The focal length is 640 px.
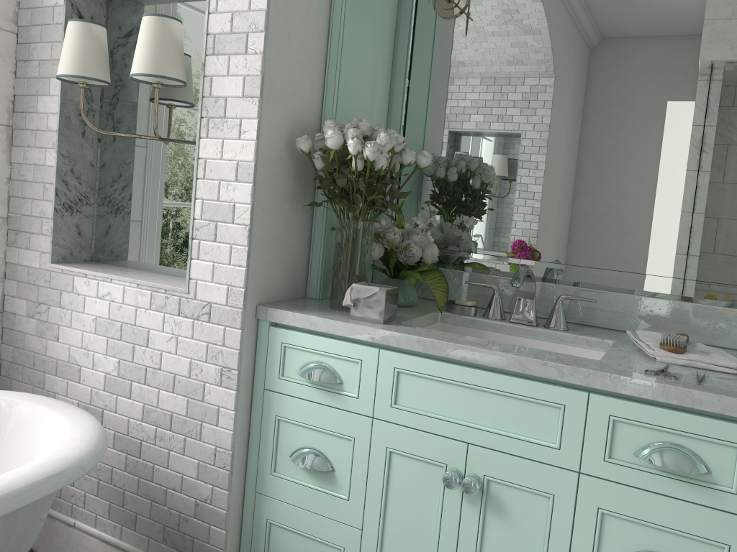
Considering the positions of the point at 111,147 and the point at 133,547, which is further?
the point at 111,147

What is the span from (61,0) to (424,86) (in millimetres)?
1419

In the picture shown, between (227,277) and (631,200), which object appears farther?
(631,200)

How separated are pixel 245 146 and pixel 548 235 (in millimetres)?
1150

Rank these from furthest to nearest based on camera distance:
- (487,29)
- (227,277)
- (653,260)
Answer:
1. (487,29)
2. (653,260)
3. (227,277)

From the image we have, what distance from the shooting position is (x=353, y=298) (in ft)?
6.48

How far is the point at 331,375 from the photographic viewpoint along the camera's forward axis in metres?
1.96

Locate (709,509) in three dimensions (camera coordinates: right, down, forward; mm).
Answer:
(804, 615, 1505)

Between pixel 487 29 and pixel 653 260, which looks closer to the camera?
pixel 653 260

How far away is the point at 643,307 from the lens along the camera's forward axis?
2.21 m

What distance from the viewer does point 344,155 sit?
208 cm

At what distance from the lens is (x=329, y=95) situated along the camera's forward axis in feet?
7.49

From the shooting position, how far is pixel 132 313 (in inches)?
88.9

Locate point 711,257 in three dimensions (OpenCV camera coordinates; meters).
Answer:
(1.14, 0.03, 2.13)

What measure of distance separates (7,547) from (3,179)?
1484 mm

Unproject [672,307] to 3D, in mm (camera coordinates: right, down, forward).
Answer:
(1035, 200, 2170)

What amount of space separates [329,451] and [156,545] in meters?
0.78

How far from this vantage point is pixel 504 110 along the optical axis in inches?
95.8

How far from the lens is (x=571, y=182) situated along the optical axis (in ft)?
7.63

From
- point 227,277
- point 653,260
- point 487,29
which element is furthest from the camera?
point 487,29

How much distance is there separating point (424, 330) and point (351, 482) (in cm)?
52

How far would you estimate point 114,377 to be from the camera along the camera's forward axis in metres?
2.31

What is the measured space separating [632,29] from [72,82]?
6.64 feet
